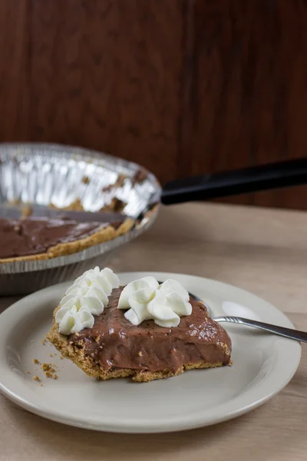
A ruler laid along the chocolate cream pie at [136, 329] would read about four inches.
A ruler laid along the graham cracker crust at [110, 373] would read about four inches.
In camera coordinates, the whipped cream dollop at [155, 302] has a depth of twenty-three inches.
